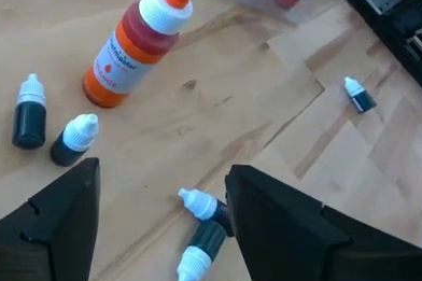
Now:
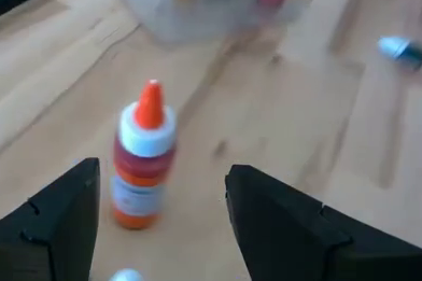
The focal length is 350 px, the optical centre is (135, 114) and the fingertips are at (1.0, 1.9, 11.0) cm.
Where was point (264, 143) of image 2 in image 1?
[227, 99]
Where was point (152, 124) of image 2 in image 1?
[177, 1]
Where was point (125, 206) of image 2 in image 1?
[104, 75]
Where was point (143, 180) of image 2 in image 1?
[139, 52]
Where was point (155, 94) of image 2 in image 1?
out of view
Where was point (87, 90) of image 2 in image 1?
out of view
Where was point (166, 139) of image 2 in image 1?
[181, 22]
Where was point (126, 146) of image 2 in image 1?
[141, 13]
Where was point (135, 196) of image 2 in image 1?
[120, 66]
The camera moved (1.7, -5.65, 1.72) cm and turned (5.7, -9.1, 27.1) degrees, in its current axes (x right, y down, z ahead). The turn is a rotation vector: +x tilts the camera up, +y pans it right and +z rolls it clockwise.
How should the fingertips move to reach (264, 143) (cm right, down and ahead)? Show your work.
Match in image 1: (227, 99)
Lens distortion: small
Corrected for the turn = (227, 99) rotated by (-5.7, 9.1, -27.1) degrees = (277, 77)
Shift in y = 77 - 143 = -66 px
Pixels from centre = 77 - 114 = -37 px
Depth = (focal length * move down - pixels from centre * move ahead) / shift = (350 * (-5.65) - (-37) * 1.72) / (-66) = (-1977.5 - (-63.64)) / (-66) = -1913.86 / (-66) = 29.0 cm
Right of the camera = (x - centre x) * depth / focal length = (264 - 135) * 29.0 / 350 = 10.7 cm
Down from the camera = (y - centre y) * depth / focal length = (143 - 114) * 29.0 / 350 = 2.4 cm
From the fingertips = (right, down, depth) - fingertips = (10.7, 2.4, 29.0) - (1.0, 1.9, 11.0) = (9.7, 0.5, 18.0) cm
Would closing now pinch that exact spot? no
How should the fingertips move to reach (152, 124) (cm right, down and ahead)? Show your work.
Match in image 1: (177, 1)
Lens distortion: small
Corrected for the turn = (177, 1) rotated by (-5.7, 9.1, -27.1) degrees = (182, 16)
Shift in y = 16 - 124 = -108 px
Pixels from centre = 16 - 114 = -98 px
Depth = (focal length * move down - pixels from centre * move ahead) / shift = (350 * (-5.65) - (-98) * 1.72) / (-108) = (-1977.5 - (-168.56)) / (-108) = -1808.94 / (-108) = 16.7 cm
Right of the camera = (x - centre x) * depth / focal length = (152 - 135) * 16.7 / 350 = 0.8 cm
Down from the camera = (y - centre y) * depth / focal length = (124 - 114) * 16.7 / 350 = 0.5 cm
From the fingertips = (right, down, depth) - fingertips = (0.8, 0.5, 16.7) - (1.0, 1.9, 11.0) = (-0.2, -1.4, 5.7) cm
Would closing now pinch that exact spot? no
